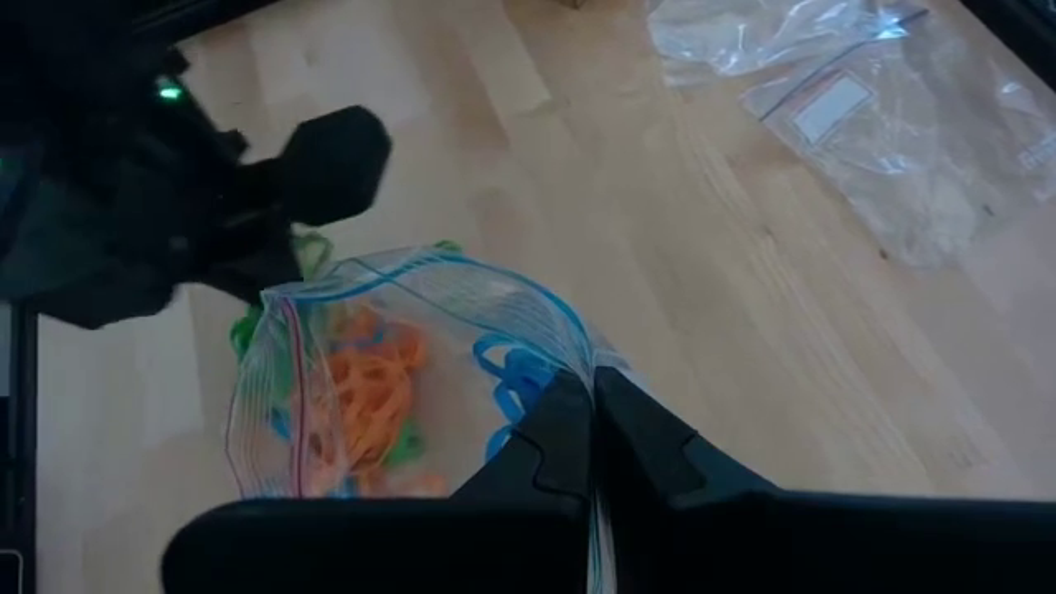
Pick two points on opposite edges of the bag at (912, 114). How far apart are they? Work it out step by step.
Actual span ≈ 15.1 cm
Edges: (849, 48), (1010, 216)
Span in pixels = √((1010 - 849)² + (216 - 48)²) = 233 px
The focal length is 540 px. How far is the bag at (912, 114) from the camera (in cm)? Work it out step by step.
Distance = focal length × actual span / span in pixels = 540 × 15.1 / 233 = 35.0 cm
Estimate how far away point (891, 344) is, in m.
0.304
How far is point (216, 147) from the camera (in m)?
0.231
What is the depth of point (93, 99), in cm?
19.2
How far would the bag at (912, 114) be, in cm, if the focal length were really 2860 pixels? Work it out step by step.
Distance = focal length × actual span / span in pixels = 2860 × 15.1 / 233 = 185.3 cm
